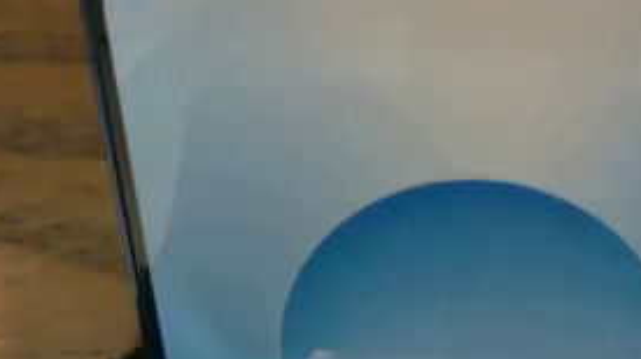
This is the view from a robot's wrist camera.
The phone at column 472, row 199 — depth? 7.9cm
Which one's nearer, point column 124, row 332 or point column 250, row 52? point column 250, row 52
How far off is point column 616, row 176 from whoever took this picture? 7.5cm
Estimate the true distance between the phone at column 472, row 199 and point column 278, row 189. 2.1cm
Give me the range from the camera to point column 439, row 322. 8.6cm
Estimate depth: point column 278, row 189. 8.4cm
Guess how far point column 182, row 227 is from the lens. 8.8cm
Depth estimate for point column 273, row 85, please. 8.0cm
